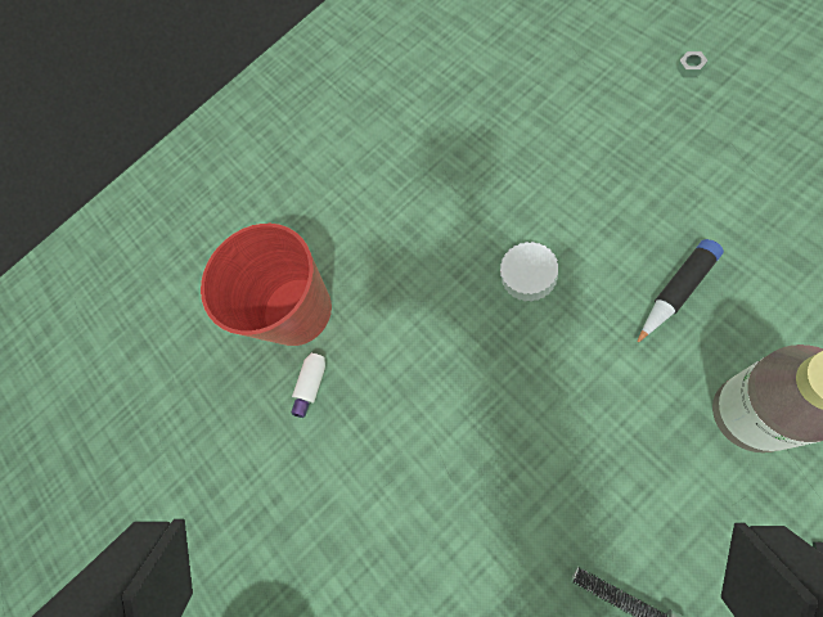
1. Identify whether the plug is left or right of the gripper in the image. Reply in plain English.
With respect to the fingers, the plug is located on the left.
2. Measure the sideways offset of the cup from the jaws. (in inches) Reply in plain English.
Taken left-right from the claw, the cup is located 5.3 inches left.
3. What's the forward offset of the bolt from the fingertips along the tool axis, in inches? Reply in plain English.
The fingertips would come level with the bolt after a forward move of 7.7 inches.
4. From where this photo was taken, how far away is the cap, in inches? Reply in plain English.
In this image, the depth of the cap is roughly 16.8 inches.
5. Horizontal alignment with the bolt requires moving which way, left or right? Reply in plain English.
With the gripper as reference, the bolt sits to the right.
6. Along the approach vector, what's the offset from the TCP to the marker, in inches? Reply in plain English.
The fingertips would come level with the marker after a forward move of 11.7 inches.
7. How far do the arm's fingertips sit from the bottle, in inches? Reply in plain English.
Distance from the fingertips to the bottle: 10.6 inches.
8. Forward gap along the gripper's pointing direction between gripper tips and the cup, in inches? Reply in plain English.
Projected onto the approach axis, the distance from the fingertips to the cup comes to 14.6 inches.
